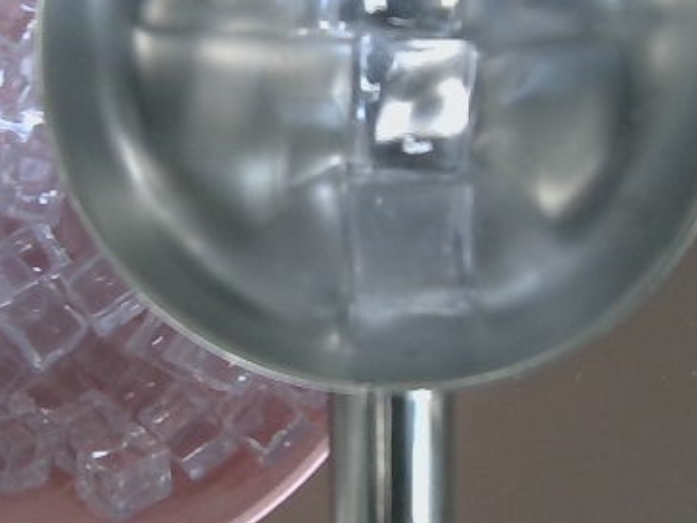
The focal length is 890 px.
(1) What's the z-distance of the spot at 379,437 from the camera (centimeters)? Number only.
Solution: 11.4
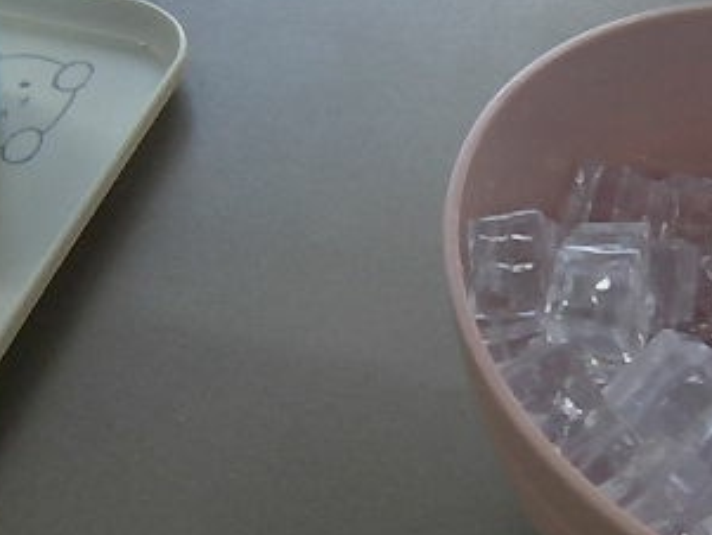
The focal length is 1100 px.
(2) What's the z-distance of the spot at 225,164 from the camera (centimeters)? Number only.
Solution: 40.0
